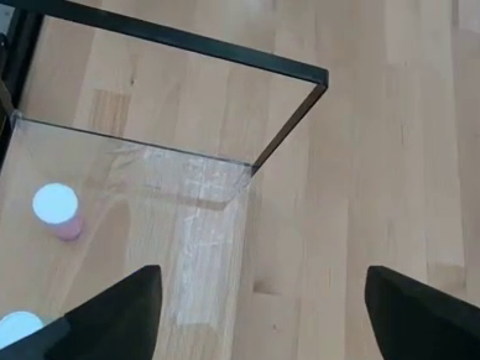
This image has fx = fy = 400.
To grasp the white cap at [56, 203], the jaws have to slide left.
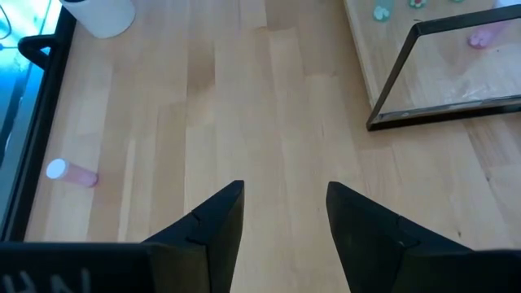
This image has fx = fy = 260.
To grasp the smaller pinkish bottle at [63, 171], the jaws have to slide left.
